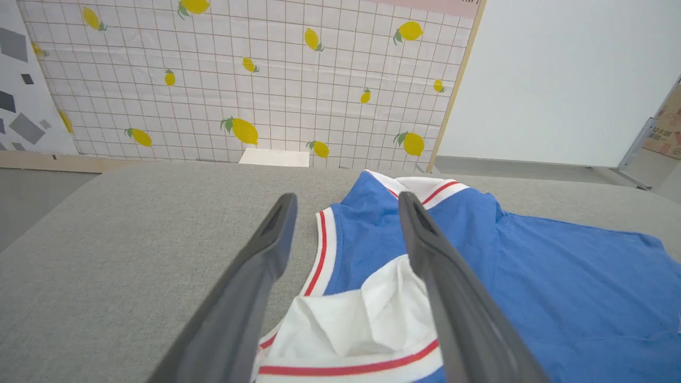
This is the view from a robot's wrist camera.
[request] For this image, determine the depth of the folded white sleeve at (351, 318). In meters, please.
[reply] 0.194 m
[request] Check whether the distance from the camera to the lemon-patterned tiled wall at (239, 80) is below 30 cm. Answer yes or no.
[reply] no
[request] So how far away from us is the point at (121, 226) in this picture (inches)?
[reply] 10.6 in
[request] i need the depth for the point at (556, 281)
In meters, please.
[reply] 0.253 m
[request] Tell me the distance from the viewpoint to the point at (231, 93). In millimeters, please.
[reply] 770 mm
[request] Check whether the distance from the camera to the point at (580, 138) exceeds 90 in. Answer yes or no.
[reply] no
